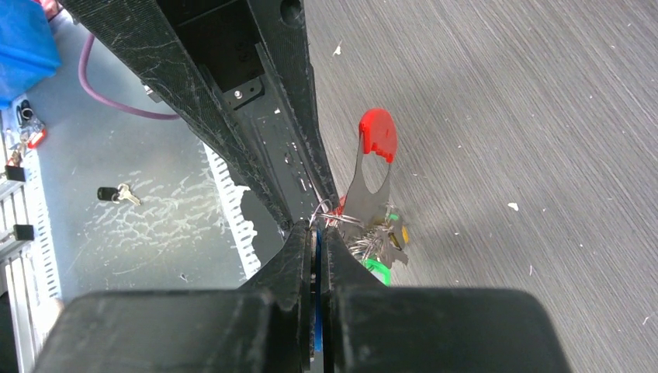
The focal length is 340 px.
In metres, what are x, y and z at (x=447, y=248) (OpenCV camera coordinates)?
(0.131, 0.062, 0.358)

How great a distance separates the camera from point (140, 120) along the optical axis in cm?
52.9

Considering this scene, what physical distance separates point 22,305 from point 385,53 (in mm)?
717

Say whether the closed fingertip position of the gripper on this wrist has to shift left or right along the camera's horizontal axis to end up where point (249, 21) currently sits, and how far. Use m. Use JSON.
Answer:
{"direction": "left", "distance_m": 0.027}

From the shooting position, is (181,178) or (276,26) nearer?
(276,26)

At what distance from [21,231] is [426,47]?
0.707 m

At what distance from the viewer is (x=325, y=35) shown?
1.448 ft

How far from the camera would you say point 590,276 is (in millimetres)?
313

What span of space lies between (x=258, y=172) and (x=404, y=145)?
28.6 centimetres

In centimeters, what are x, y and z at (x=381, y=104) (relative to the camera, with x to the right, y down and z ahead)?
(6.8, -10.3, 40.4)

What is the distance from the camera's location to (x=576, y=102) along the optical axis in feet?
1.098

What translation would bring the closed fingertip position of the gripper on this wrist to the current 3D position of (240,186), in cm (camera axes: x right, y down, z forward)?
(-11.0, -2.4, 30.2)

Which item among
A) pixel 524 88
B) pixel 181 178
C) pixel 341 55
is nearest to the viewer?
pixel 524 88

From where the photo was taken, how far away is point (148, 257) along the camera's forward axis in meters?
0.489

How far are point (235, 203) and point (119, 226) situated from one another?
0.699ft

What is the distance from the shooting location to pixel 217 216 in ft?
1.503

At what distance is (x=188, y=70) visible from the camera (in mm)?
109

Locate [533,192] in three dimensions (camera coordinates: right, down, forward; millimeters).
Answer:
(211, 2, 338)

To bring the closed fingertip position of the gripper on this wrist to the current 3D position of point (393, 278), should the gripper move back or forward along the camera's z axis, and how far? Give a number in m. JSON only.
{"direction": "forward", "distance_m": 0.223}

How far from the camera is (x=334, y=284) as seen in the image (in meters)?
0.081

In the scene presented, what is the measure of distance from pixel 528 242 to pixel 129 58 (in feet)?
1.191

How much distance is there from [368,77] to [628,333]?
1.195 ft

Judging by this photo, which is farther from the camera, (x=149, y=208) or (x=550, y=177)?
(x=149, y=208)

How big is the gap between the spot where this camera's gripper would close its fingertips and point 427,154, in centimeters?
26.4

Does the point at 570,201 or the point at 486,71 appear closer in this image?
the point at 570,201

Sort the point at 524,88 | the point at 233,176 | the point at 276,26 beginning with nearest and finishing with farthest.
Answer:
the point at 276,26 < the point at 524,88 < the point at 233,176

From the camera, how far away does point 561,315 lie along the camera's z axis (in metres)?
0.317
